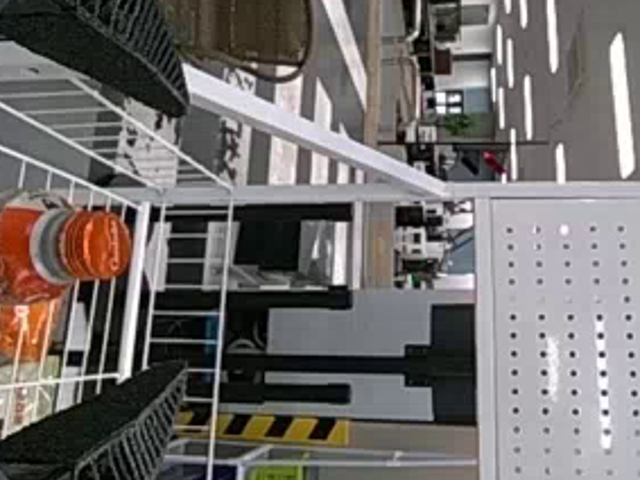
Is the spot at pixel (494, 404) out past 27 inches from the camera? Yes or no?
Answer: no
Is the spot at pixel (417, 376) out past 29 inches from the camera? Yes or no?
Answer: yes
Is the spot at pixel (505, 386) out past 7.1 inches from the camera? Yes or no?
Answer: yes
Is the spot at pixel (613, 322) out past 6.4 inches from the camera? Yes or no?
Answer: yes
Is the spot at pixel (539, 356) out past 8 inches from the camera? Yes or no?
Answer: yes
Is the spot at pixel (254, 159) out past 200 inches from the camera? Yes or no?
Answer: no
